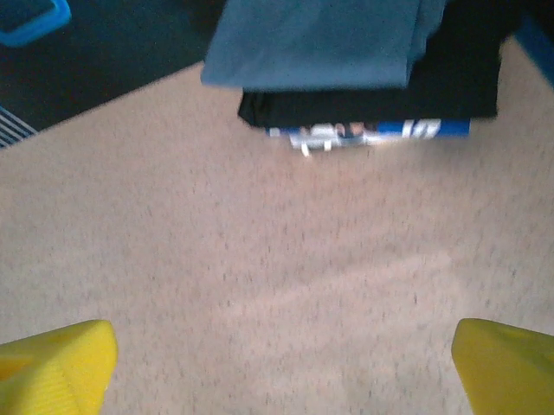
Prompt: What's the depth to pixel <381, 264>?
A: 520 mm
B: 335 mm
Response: B

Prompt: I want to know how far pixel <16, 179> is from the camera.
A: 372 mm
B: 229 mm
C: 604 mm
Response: C

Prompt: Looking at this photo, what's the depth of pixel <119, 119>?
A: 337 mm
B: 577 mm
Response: B

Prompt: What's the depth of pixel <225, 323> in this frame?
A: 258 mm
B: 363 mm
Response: B

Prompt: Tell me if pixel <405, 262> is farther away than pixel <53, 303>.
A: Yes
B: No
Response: B

